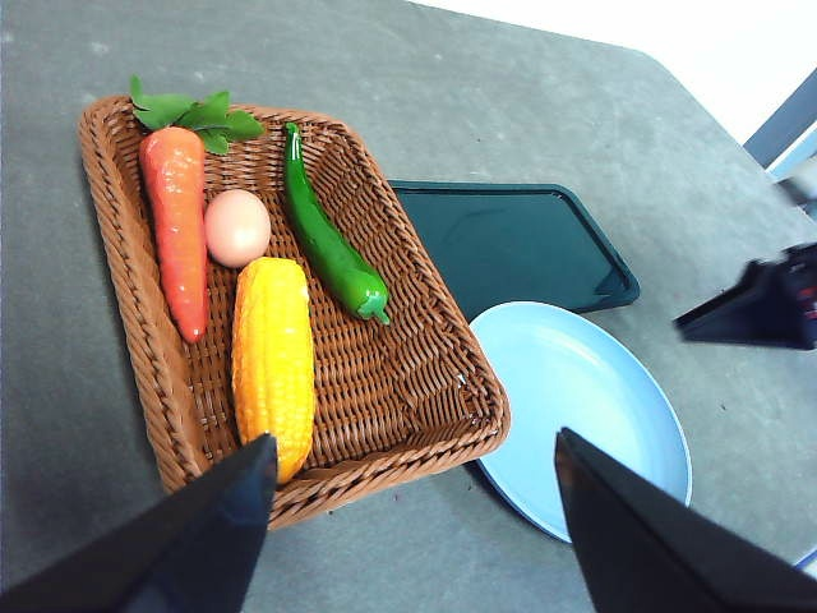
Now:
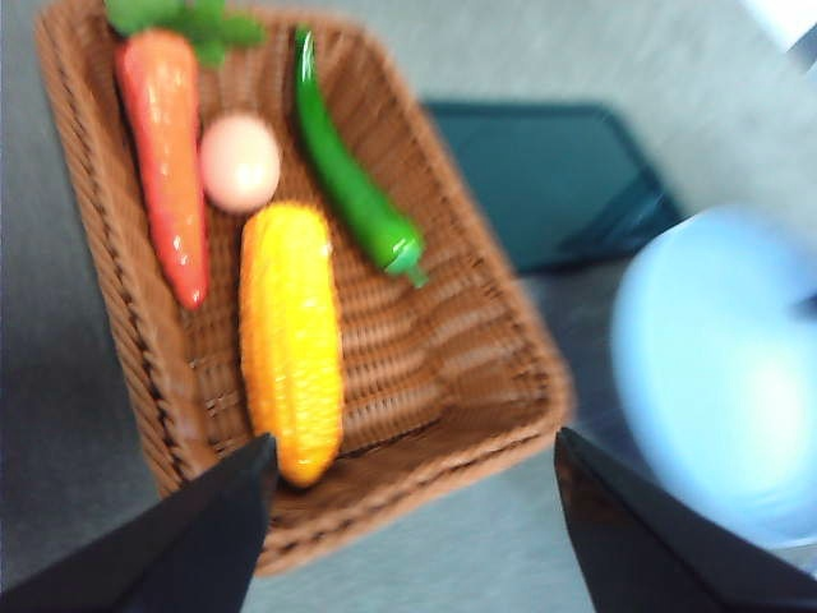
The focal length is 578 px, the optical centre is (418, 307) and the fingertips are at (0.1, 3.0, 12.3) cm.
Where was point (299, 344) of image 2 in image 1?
[279, 362]
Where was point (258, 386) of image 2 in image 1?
[244, 397]
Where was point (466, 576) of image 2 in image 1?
[425, 579]
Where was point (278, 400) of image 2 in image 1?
[261, 407]
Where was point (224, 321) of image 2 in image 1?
[219, 354]
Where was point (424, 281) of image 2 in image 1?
[391, 319]
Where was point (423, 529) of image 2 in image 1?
[387, 536]
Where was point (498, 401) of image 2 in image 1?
[455, 421]
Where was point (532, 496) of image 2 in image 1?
[481, 514]
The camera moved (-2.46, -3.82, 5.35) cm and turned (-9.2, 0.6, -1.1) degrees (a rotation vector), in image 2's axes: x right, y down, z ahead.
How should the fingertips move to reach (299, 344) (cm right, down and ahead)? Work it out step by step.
Match in image 1: (279, 362)
Lens distortion: small
With the camera's turn undone = (279, 362) rotated by (9.2, -0.6, 1.1) degrees = (273, 266)
Shift in y = 266 − 344 = -78 px
Pixels from centre = 266 − 307 = -41 px
Depth = (focal length × move down − pixels from centre × move ahead) ÷ shift = (578 × (-3.82) − (-41) × 5.35) ÷ (-78) = (-2207.96 − (-219.35)) ÷ (-78) = -1988.61 ÷ (-78) = 25.5 cm
Right of the camera = (x − centre x) × depth ÷ focal length = (299 − 418) × 25.5 ÷ 578 = -5.2 cm
Down from the camera = (y − centre y) × depth ÷ focal length = (344 − 307) × 25.5 ÷ 578 = 1.6 cm
From the fingertips = (right, down, depth) − fingertips = (-5.2, 1.6, 25.5) − (0.1, 3.0, 12.3) = (-5.3, -1.4, 13.2) cm
Between the fingers? no
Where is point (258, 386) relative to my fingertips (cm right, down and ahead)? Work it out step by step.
Match in image 1: (244, 397)
Lens distortion: small
With the camera's turn undone = (244, 397) rotated by (9.2, -0.6, 1.1) degrees = (239, 300)
Shift in y = 300 − 386 = -86 px
Pixels from centre = 300 − 307 = -7 px
Depth = (focal length × move down − pixels from centre × move ahead) ÷ shift = (578 × (-3.82) − (-7) × 5.35) ÷ (-86) = (-2207.96 − (-37.45)) ÷ (-86) = -2170.51 ÷ (-86) = 25.2 cm
Right of the camera = (x − centre x) × depth ÷ focal length = (258 − 418) × 25.2 ÷ 578 = -7.0 cm
Down from the camera = (y − centre y) × depth ÷ focal length = (386 − 307) × 25.2 ÷ 578 = 3.4 cm
From the fingertips = (right, down, depth) − fingertips = (-7.0, 3.4, 25.2) − (0.1, 3.0, 12.3) = (-7.1, 0.4, 12.9) cm
Between the fingers? no
